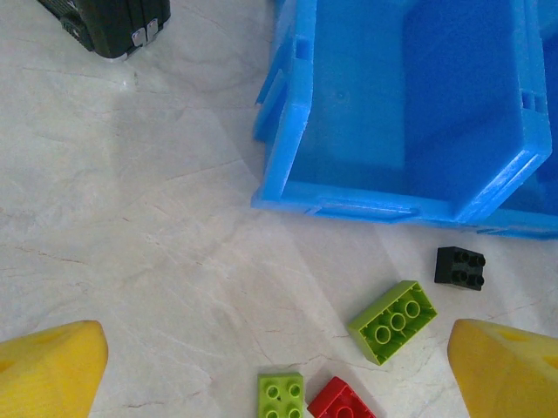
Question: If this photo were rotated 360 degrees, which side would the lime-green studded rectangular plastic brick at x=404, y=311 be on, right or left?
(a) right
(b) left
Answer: a

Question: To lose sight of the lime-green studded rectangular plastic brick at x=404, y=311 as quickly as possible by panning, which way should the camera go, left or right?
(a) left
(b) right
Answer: a

